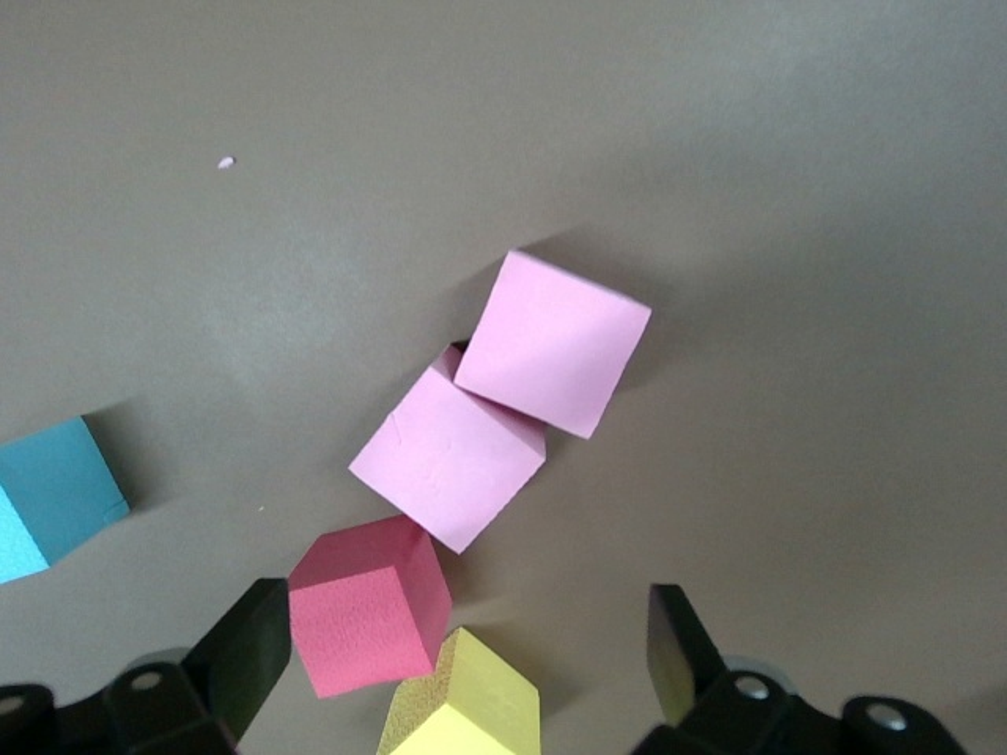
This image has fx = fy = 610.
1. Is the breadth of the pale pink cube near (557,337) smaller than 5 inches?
Yes
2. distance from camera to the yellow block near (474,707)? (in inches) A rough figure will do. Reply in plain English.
Along the camera's viewing axis, the yellow block near (474,707) is 12 inches out.
